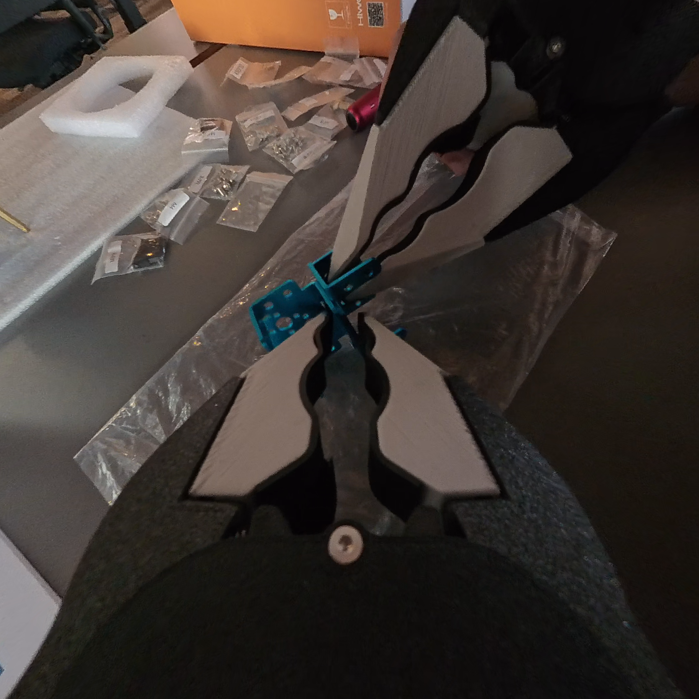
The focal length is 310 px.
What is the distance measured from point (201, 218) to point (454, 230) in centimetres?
21.1

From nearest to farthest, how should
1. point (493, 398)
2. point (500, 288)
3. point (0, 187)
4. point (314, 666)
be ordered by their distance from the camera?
point (314, 666)
point (493, 398)
point (500, 288)
point (0, 187)

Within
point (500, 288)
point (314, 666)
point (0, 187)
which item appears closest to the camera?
point (314, 666)

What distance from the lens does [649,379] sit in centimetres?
15.0

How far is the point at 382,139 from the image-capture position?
0.375 ft

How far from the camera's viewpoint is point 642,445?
0.14 metres

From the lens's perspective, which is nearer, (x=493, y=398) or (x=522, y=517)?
(x=522, y=517)

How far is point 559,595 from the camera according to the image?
50 millimetres

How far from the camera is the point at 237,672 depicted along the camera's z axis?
40 mm

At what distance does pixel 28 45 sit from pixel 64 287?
1945mm

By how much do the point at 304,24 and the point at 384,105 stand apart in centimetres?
30.4

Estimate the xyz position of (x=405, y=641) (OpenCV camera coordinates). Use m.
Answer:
(0.008, 0.039, 0.042)

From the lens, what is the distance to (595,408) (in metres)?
0.15

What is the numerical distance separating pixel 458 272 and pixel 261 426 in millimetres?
158

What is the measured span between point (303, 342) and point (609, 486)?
0.481 feet

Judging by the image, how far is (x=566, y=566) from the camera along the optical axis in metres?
0.05

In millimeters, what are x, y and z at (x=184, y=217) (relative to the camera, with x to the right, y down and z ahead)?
(-130, -105, 241)

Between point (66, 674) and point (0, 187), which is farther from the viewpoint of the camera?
point (0, 187)

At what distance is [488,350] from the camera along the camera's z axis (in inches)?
6.61

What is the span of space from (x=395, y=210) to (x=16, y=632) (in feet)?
1.02

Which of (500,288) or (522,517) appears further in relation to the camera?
(500,288)

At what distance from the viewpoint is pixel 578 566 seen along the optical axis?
0.175 feet

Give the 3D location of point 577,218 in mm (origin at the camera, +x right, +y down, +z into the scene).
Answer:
(142, -82, 191)
